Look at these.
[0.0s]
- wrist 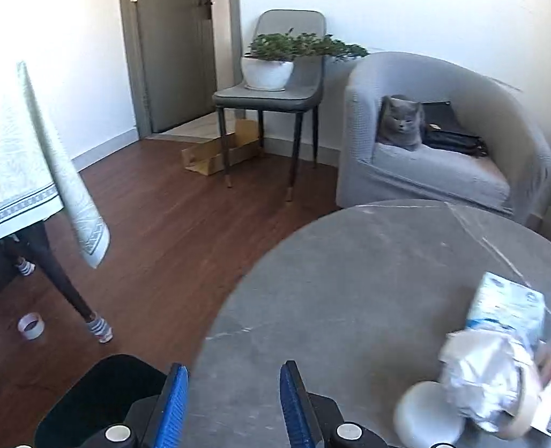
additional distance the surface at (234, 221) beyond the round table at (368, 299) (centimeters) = 104.5
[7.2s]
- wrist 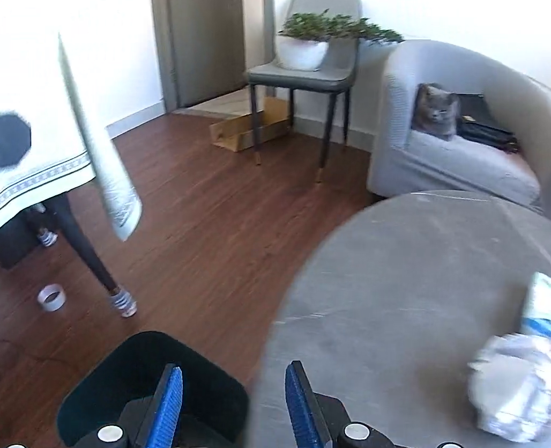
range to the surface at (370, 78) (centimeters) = 145.3
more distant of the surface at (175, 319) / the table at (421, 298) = surface at (175, 319)
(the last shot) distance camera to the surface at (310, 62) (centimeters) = 126.2
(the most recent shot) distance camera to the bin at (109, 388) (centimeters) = 40.3
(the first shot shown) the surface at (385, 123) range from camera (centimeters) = 96.1
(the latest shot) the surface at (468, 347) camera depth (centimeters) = 16.7
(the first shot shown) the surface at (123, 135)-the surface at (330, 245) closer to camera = surface at (330, 245)
